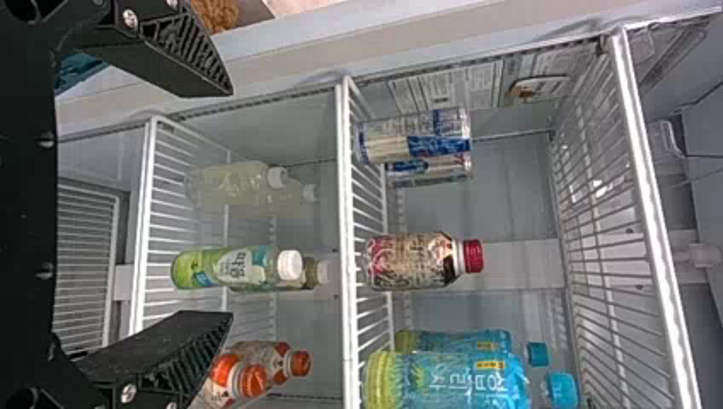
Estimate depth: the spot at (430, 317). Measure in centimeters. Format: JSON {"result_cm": 68.8}
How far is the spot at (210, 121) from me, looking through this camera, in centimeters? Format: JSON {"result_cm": 55.8}
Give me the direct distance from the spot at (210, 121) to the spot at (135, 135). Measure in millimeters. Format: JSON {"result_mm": 144}
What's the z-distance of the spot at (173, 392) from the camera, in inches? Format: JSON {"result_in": 4.9}
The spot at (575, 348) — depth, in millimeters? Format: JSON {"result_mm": 596}
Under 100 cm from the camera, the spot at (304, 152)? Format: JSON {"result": true}
